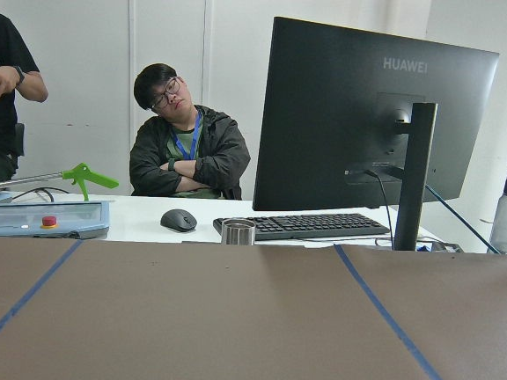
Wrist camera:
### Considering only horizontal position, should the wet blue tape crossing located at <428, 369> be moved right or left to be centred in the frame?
left

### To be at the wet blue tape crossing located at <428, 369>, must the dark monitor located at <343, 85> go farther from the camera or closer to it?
closer

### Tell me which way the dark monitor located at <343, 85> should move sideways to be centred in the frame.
left

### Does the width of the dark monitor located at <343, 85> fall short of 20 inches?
yes

